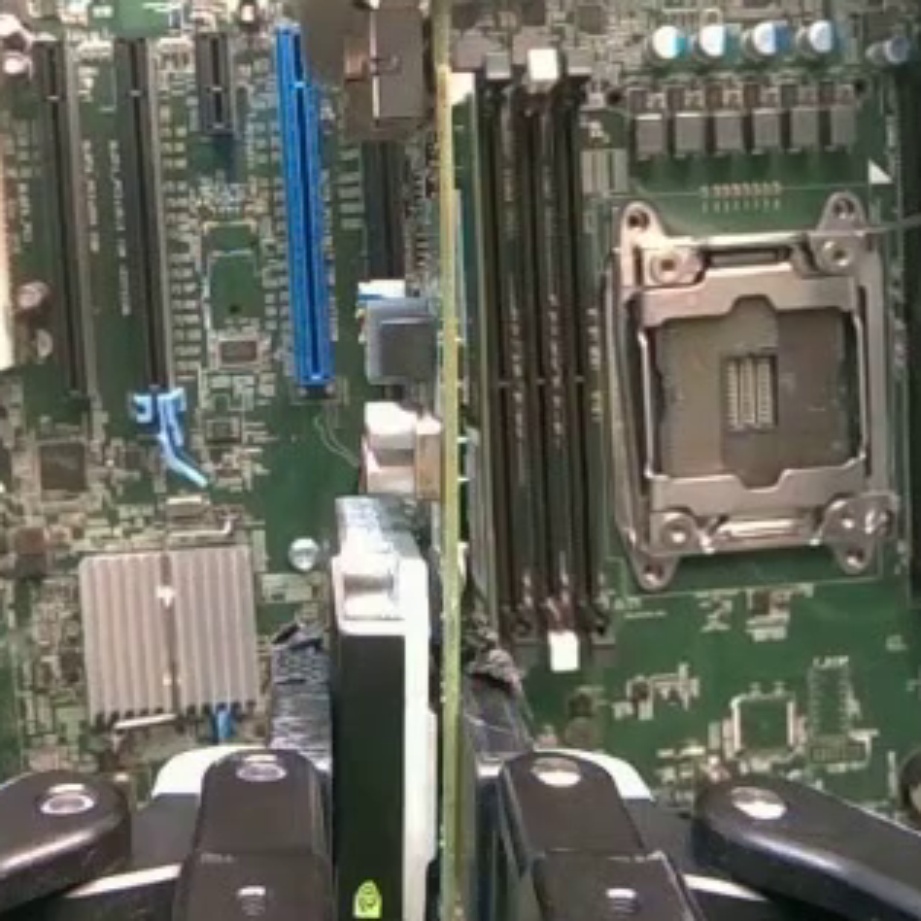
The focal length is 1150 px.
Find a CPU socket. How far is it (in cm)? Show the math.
Pixel: (747, 339)
Endpoints: (739, 236), (757, 548)
Span in the image = sqrt((757 - 739)^2 + (548 - 236)^2) = 313 px
Real span ≈ 8.3 cm
Depth = focal length * real span / span in the image = 1150 * 8.3 / 313 = 30.5 cm
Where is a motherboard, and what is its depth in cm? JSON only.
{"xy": [747, 53], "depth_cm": 29.8}
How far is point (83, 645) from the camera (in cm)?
30.1
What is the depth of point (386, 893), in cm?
12.2
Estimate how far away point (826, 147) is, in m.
0.30
